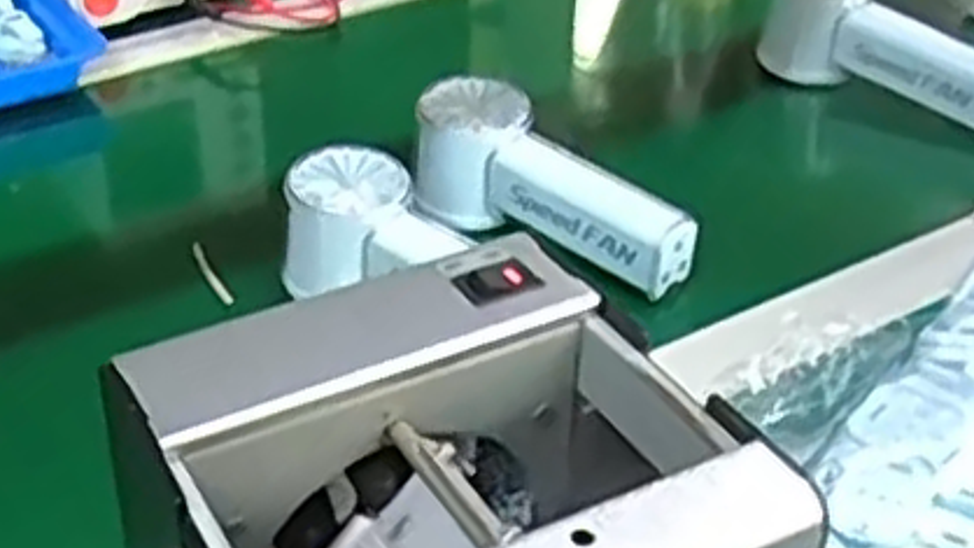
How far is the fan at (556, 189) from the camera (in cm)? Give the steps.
Opposite edges: (418, 132), (698, 235)
Real size ≈ 13.9 cm
Size in pixels = √((698 − 418)² + (235 − 132)²) = 298 px
Focal length ≈ 1390 px
Distance = focal length × real size / size in pixels = 1390 × 13.9 / 298 = 64.8 cm
